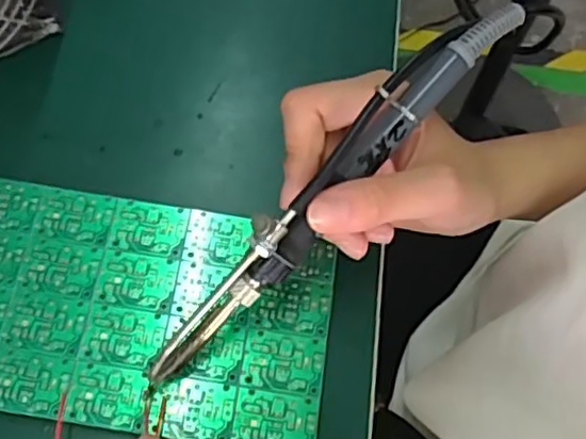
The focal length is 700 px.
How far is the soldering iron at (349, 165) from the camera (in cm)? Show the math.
Edges: (510, 4), (154, 388)
Real span across the view ~ 20.5 cm
Apparent span = sqrt((510 - 154)**2 + (388 - 4)**2) = 524 px
Depth = focal length * real span / apparent span = 700 * 20.5 / 524 = 27.4 cm
